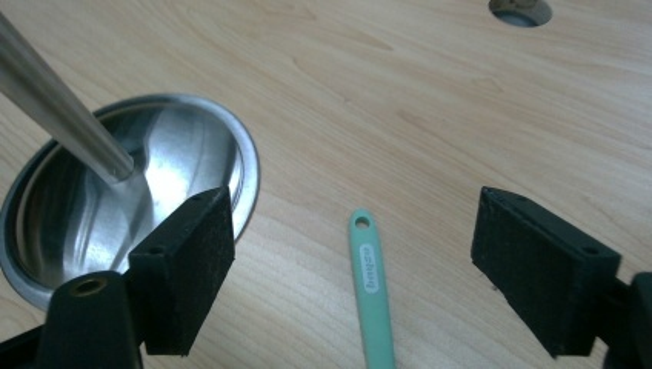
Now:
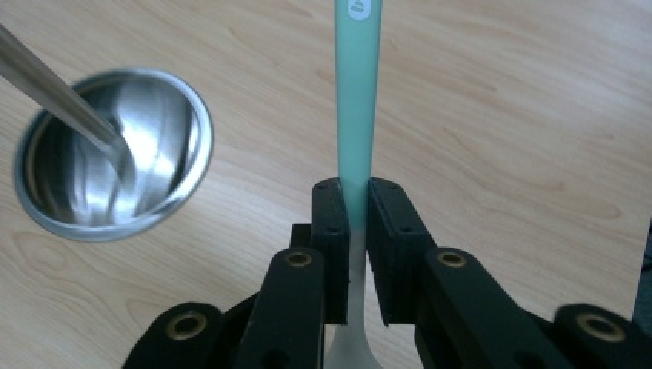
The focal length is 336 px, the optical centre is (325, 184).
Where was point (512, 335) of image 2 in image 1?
on the gripper
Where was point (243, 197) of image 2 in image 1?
[293, 273]
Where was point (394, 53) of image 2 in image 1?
[499, 95]
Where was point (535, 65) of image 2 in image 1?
out of view
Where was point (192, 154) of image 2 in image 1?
[230, 205]
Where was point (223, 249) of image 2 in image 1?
[256, 354]
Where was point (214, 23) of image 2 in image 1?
[275, 52]
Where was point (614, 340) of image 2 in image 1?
on the gripper
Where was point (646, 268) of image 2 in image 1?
out of view
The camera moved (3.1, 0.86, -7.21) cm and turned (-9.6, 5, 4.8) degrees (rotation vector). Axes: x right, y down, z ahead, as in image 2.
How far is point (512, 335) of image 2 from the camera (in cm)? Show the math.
Match in image 1: it moves with the camera, so can't triangulate
Estimated depth: about 5.0 cm
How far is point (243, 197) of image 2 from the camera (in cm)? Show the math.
Match in image 1: (293, 273)
Lens distortion: small
Corrected for the turn = (293, 273) rotated by (9.6, -5, -4.8) degrees = (270, 219)
Parallax in x = 270 - 243 = 27 px
Pixels from centre = 270 - 325 = -55 px
Depth = (focal length * move right - pixels from centre * move ahead) / parallax = (336 * 3.1 - (-55) * (-7.21)) / 27 = (1041.6 - 396.55) / 27 = 645.05 / 27 = 23.9 cm
